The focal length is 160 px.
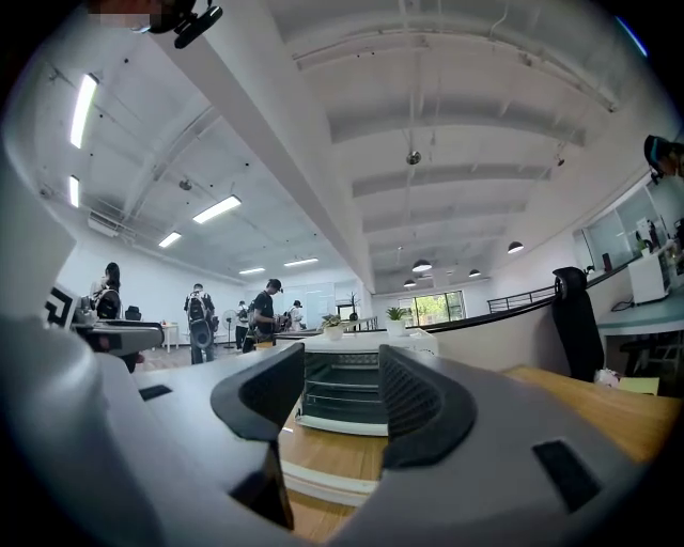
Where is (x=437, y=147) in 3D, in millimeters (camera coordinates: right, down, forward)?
(1657, -2102, 2182)

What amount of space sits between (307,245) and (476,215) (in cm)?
513.4

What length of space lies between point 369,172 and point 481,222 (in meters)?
3.906

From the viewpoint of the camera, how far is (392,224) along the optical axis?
410.0 cm

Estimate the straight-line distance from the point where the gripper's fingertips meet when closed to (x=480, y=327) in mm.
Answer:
768

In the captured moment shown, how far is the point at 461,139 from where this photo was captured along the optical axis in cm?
194.0

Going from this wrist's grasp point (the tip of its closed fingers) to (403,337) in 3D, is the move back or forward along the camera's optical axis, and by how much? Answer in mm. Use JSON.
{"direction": "forward", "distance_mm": 270}

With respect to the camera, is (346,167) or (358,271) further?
(358,271)

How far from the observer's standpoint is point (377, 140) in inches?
83.27

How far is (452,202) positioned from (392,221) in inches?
64.12

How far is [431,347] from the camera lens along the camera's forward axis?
12.76 inches

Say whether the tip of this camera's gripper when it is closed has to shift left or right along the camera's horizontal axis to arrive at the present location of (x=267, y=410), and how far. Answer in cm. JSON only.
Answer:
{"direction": "left", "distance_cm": 2.7}

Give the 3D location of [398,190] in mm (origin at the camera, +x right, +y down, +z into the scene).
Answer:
(1162, -1630, 3098)

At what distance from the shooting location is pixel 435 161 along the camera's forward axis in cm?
248.3

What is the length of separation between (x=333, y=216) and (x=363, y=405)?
1.765 meters

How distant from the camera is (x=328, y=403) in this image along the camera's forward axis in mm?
432

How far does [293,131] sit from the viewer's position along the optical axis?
0.990 meters

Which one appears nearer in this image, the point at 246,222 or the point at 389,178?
the point at 389,178

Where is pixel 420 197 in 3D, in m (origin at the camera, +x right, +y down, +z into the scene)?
(1.776, -1.624, 3.297)

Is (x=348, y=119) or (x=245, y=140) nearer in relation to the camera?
(x=245, y=140)

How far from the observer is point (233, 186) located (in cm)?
258.5

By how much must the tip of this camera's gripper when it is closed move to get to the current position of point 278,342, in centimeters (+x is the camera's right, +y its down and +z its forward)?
(-33.2, 33.9, 66.3)

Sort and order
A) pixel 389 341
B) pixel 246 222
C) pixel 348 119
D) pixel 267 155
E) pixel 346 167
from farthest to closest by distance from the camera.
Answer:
pixel 246 222 → pixel 346 167 → pixel 348 119 → pixel 267 155 → pixel 389 341

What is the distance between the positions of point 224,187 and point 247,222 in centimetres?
123.7

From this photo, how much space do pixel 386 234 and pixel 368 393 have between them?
14.489ft

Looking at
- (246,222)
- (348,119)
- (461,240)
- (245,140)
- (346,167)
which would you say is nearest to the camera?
(245,140)

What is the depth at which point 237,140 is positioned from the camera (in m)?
1.778
